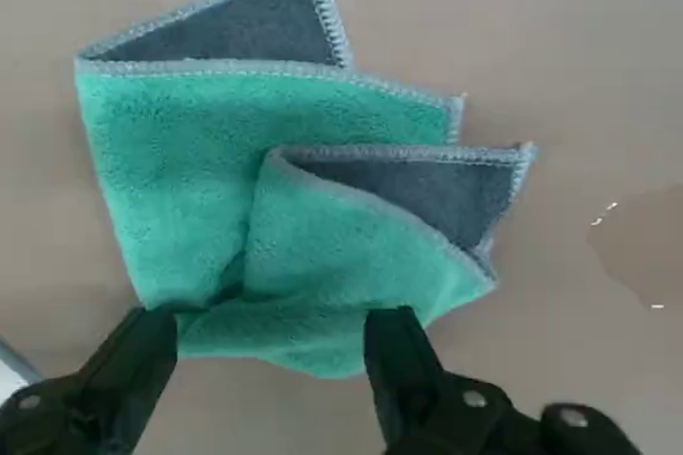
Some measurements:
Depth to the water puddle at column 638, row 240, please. 19.2 cm
